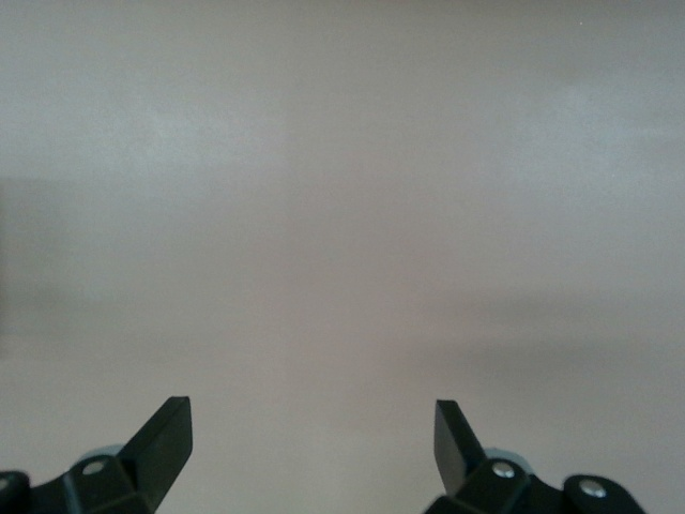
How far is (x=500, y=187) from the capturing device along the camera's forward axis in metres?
0.537

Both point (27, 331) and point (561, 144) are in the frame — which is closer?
point (561, 144)

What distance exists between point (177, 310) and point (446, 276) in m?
0.370

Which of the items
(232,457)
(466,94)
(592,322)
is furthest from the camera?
(232,457)

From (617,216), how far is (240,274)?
0.505 metres

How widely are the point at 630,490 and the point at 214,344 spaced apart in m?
0.630

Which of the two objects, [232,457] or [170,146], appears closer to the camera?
[170,146]

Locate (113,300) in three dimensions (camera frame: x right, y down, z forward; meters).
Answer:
(-0.318, 0.057, 0.566)

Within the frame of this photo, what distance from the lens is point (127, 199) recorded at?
1.796 ft

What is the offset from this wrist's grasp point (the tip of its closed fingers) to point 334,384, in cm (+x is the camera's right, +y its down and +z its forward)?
(-0.4, 11.6, 41.4)

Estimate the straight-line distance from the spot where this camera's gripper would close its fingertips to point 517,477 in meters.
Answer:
0.083

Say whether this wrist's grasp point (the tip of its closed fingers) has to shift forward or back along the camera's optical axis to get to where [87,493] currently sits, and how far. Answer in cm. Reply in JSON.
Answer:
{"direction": "back", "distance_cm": 6.7}

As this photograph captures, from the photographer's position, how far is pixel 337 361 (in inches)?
22.55

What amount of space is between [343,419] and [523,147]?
0.441m

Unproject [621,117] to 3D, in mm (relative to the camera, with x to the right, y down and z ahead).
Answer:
(351, -180, 522)

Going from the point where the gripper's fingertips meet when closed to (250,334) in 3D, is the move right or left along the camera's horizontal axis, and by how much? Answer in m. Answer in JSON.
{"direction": "left", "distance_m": 0.119}

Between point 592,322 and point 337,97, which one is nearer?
point 337,97

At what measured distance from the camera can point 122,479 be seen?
0.106m

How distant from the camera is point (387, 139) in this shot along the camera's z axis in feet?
1.743

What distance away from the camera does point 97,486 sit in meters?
0.099

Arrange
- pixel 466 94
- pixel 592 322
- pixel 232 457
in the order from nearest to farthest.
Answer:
pixel 466 94
pixel 592 322
pixel 232 457

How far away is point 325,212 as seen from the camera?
1.789 ft

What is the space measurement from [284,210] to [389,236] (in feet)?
0.466

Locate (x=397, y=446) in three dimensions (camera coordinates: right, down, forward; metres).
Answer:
(0.075, 0.267, 0.588)

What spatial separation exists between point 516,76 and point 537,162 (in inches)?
4.36

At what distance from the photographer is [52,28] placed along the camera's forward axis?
0.520m

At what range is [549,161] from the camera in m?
0.531
